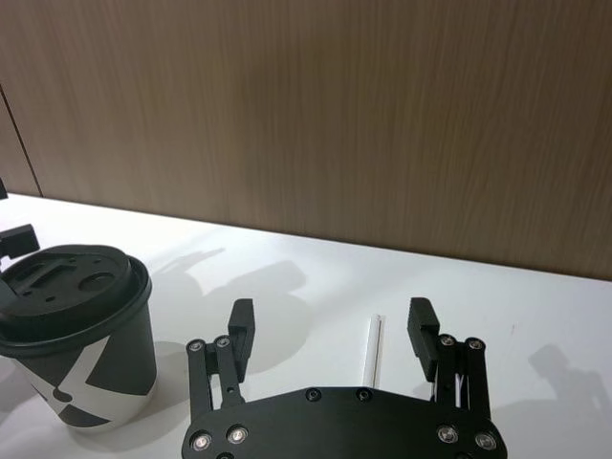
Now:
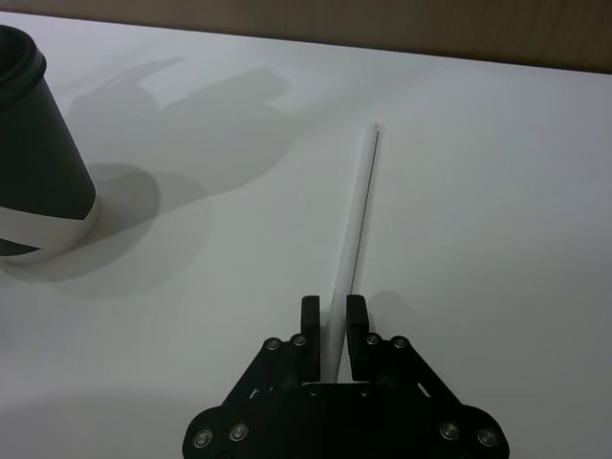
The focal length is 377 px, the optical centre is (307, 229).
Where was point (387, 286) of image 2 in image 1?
out of view
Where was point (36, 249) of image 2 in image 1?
[108, 421]
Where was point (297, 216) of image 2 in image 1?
hidden
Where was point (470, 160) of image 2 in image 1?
hidden
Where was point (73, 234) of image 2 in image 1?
[136, 409]
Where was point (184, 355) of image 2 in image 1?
out of view
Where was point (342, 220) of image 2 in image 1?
hidden
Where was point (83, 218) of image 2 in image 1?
[146, 394]
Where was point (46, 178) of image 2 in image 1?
[133, 365]
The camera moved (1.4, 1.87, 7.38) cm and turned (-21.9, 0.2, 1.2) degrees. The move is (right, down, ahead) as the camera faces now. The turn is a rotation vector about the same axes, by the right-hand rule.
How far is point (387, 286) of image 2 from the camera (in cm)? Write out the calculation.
In image 1: out of view, so can't triangulate
Depth ≈ 19.4 cm
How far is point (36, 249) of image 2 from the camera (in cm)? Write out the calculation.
In image 1: (108, 421)
Lens distortion: small
With the camera's turn undone = (108, 421) rotated by (21.9, -0.2, -1.2) degrees = (130, 266)
Shift in x = 130 - 36 = 94 px
Pixels from centre = 130 - 307 = -177 px
Depth = (focal length * move right - pixels from centre * move ahead) / shift = (377 * 1.4 - (-177) * 7.38) / 94 = (527.8 - (-1306.26)) / 94 = 1834.06 / 94 = 19.5 cm
